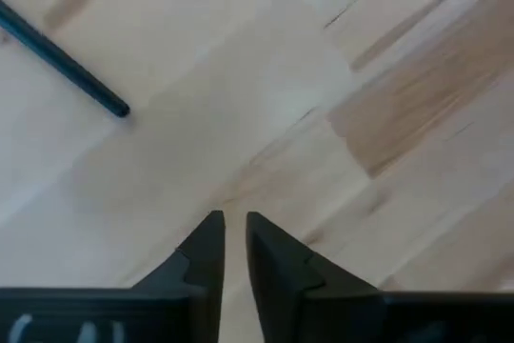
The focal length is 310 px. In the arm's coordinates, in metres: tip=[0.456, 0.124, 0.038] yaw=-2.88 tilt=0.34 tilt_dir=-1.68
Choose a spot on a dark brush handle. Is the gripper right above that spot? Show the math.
Dark brush handle: pixel (48, 57)
Where the gripper would land: (229, 218)
Error right in the picture ≈ -0.070 m
Error up in the picture ≈ 0.063 m
Picture right, in the arm's axes = (cos(yaw), sin(yaw)) = (cos(-2.88), sin(-2.88)) = (-0.966, -0.259)
Picture up, in the arm's axes = (-sin(yaw), cos(yaw)) = (0.259, -0.966)
Move = error right × picture right + error up × picture up = -0.070 × (-0.966, -0.259) + 0.063 × (0.259, -0.966) = (0.084, -0.043) m
Target = tip + move = (0.456, 0.124) + (0.084, -0.043) = (0.540, 0.081) m
Length of the move = √(0.084² + (-0.043)²) = 0.094 m
Lined up (within 0.02 m)? 0.094 ≥ 0.02, so no
